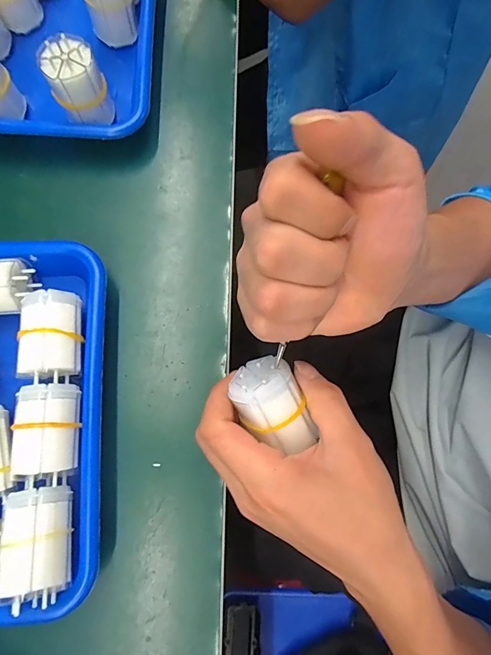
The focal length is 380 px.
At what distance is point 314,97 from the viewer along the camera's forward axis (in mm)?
552

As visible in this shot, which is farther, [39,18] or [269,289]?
[39,18]

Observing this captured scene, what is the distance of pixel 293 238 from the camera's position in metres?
0.150

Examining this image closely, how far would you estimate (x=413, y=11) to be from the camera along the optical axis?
44.4 centimetres

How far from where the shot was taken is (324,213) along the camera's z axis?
5.80 inches

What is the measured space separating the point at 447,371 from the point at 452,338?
3.3cm

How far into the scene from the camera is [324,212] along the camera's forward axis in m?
0.147

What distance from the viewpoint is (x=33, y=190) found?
31.7 cm

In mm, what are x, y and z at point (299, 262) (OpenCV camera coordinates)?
(22, -26, 153)

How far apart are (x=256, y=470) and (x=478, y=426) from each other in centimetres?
22.9

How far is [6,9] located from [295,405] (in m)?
0.405

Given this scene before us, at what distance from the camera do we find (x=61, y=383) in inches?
10.01

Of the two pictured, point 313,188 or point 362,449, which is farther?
point 362,449

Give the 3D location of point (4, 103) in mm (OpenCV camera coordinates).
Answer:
(-195, -181, 306)

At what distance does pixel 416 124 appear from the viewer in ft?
1.972

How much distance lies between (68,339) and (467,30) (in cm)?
59.8

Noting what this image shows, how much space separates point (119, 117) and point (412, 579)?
0.394 metres

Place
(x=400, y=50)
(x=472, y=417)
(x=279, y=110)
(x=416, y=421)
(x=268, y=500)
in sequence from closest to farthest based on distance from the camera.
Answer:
(x=268, y=500), (x=472, y=417), (x=416, y=421), (x=400, y=50), (x=279, y=110)

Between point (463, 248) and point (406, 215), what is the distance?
0.393ft

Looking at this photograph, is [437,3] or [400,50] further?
[400,50]

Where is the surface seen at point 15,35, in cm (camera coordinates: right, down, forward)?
(-20.7, -26.3, 34.1)

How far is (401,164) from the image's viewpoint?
0.156 metres

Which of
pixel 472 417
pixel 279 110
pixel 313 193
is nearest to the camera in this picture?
pixel 313 193
